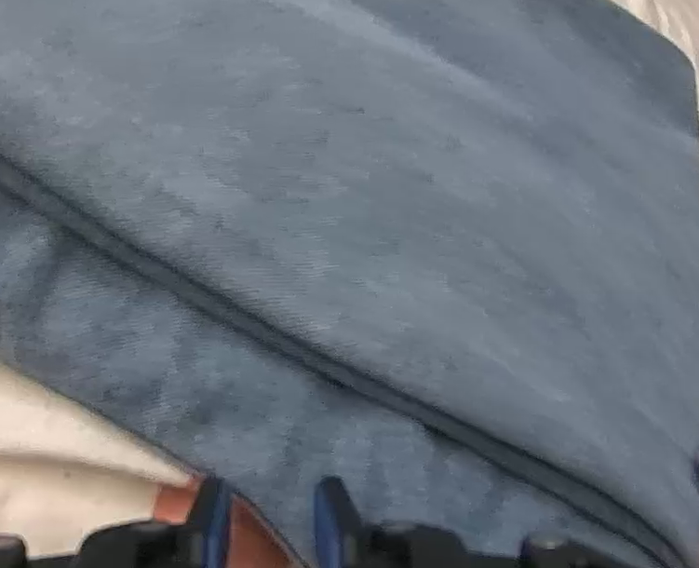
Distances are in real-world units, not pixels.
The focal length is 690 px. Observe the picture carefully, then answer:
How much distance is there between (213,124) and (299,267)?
4.5cm

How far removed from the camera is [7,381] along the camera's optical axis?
5.91 inches

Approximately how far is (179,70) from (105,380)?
88 millimetres

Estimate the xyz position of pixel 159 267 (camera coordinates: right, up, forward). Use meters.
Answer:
(-0.045, 0.004, 0.161)

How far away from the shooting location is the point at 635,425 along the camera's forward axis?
218 millimetres

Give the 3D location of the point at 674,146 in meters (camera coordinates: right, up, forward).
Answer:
(0.158, 0.066, 0.302)

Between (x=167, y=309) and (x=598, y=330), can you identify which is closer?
(x=167, y=309)

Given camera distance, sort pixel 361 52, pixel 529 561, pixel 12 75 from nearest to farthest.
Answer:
pixel 529 561 → pixel 12 75 → pixel 361 52

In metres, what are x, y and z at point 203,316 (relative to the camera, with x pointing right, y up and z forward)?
(-0.036, -0.008, 0.169)

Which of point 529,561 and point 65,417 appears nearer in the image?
point 529,561

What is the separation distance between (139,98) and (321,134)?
0.053m

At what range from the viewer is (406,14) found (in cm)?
24.2

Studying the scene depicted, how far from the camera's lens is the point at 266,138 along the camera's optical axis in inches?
7.36

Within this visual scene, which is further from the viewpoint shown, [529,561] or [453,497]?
[453,497]

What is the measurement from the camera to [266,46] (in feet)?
0.664

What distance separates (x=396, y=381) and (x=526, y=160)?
0.103m

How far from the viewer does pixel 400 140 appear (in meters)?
0.209

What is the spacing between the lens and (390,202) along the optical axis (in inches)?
7.97

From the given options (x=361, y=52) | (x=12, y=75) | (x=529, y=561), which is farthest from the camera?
(x=361, y=52)

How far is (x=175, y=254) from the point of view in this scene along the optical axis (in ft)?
0.523

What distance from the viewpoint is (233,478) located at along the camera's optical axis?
0.527ft

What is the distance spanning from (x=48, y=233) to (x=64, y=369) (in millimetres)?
33

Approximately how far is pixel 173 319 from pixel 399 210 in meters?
0.076
